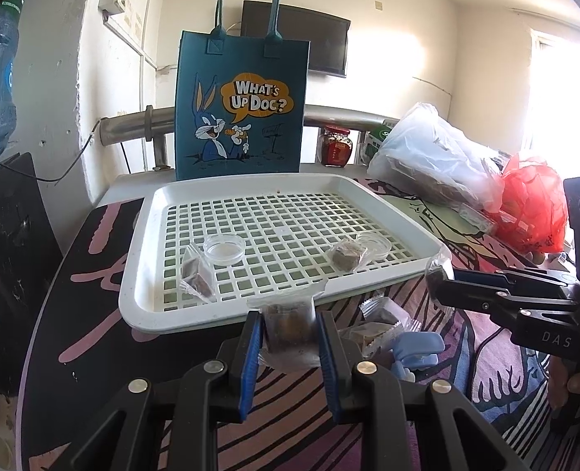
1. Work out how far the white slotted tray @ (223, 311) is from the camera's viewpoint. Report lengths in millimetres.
It's roughly 147 mm from the lens.
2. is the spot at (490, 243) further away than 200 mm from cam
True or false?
true
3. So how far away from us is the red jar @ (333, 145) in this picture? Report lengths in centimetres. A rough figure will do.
I'd estimate 58 cm.
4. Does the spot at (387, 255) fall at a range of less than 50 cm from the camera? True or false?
true
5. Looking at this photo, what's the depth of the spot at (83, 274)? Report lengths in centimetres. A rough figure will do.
About 20 cm.
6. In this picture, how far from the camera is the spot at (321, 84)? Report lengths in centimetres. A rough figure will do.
153 cm, roughly.
